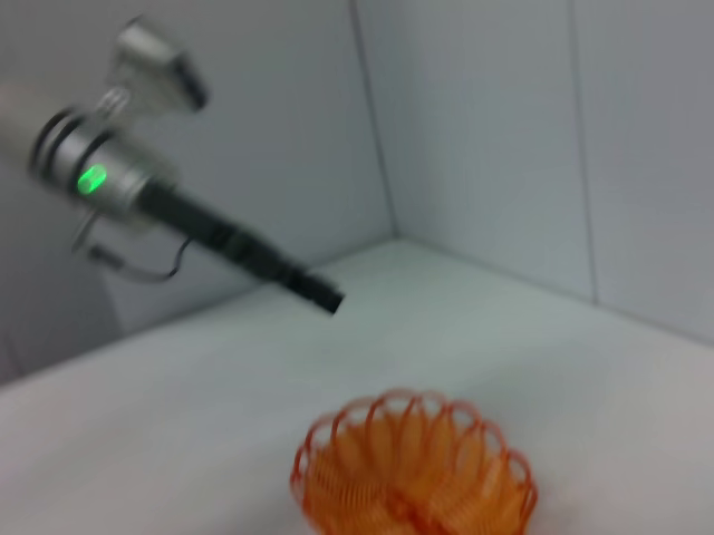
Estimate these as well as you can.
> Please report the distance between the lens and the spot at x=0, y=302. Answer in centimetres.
109 centimetres
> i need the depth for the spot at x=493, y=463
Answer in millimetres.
427 millimetres
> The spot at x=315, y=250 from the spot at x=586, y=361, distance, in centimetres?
52 centimetres
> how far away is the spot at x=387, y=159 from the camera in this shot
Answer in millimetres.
1022 millimetres
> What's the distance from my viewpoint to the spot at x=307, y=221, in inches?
40 inches
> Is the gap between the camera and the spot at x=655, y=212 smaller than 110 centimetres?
yes
